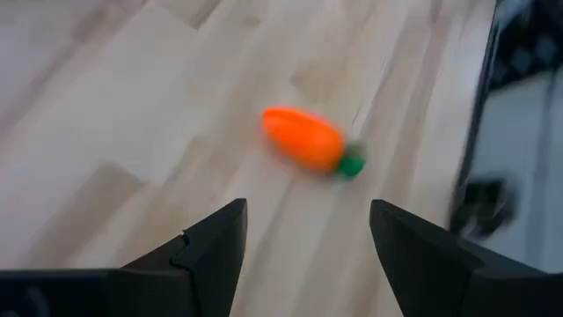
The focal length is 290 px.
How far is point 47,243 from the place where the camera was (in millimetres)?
172

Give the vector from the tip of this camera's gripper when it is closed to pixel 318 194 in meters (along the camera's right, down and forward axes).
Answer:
(0.021, 0.010, 0.144)

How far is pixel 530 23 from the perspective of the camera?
0.498 m

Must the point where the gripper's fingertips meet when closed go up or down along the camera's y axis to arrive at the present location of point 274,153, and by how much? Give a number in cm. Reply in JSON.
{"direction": "up", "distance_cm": 2.6}

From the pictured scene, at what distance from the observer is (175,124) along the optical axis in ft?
0.705

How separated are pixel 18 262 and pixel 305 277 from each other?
0.622ft

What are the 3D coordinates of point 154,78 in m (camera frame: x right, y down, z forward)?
(-0.098, -0.063, 0.215)

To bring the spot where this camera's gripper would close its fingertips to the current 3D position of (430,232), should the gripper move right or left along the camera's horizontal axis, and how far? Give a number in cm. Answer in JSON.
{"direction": "right", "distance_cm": 2.9}

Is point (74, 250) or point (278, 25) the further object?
point (278, 25)

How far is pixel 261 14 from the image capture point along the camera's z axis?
0.869 feet

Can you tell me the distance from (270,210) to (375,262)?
0.375ft

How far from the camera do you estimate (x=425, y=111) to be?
0.331m

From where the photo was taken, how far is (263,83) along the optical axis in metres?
0.252

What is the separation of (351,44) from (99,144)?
254mm

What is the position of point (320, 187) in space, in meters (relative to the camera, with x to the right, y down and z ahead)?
(0.033, 0.024, 0.255)

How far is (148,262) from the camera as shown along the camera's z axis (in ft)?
0.199

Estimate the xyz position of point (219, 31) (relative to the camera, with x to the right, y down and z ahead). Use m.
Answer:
(-0.055, -0.112, 0.244)

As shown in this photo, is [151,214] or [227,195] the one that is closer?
[151,214]

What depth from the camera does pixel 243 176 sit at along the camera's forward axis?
0.750ft

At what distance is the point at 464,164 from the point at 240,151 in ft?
0.907

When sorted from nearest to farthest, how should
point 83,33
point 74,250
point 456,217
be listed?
point 74,250, point 83,33, point 456,217

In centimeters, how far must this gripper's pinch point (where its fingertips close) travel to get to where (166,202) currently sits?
13.2

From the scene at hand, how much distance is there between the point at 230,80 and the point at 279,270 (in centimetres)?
16.1

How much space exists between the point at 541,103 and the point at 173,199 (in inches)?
22.03

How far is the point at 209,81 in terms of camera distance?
9.14 inches

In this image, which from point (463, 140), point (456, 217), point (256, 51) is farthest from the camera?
point (463, 140)

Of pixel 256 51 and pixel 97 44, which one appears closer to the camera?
pixel 97 44
